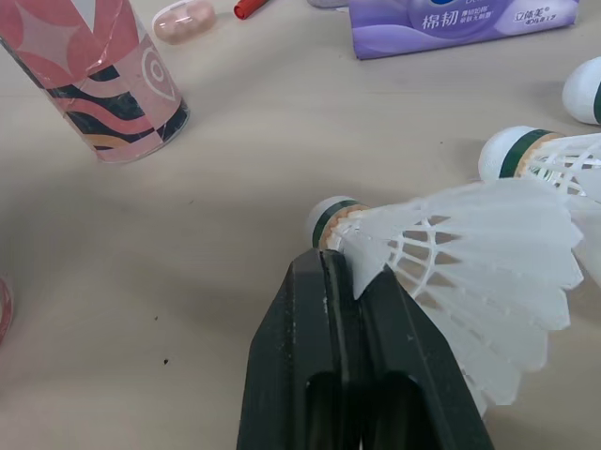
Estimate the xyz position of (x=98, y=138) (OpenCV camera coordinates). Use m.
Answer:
(-0.118, -0.052, 0.212)

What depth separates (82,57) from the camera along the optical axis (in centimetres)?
17.9

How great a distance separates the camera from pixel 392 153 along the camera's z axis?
165mm

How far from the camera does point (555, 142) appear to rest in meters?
0.12

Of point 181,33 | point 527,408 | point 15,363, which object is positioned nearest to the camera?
point 527,408

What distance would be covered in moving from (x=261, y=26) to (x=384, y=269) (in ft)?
0.98

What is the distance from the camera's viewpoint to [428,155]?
0.16m

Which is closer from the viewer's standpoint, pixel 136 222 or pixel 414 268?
pixel 414 268

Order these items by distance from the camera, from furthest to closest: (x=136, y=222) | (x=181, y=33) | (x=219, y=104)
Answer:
1. (x=181, y=33)
2. (x=219, y=104)
3. (x=136, y=222)

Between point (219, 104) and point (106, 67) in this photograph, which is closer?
point (106, 67)

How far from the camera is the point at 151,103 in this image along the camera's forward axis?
0.21 m

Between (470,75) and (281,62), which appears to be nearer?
(470,75)

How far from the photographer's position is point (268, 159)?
0.610 feet

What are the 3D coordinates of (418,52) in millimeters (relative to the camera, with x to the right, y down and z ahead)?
(70, -105, 217)

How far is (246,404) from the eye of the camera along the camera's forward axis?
5.7 centimetres

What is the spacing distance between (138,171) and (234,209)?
3.22 inches

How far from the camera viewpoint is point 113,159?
0.22 m

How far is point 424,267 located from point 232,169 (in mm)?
112

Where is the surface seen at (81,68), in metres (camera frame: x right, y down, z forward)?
(-0.109, -0.079, 0.181)

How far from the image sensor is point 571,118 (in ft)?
0.50

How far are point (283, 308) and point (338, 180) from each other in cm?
10.1

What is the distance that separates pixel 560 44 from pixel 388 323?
0.20m

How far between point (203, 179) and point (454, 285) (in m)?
0.13
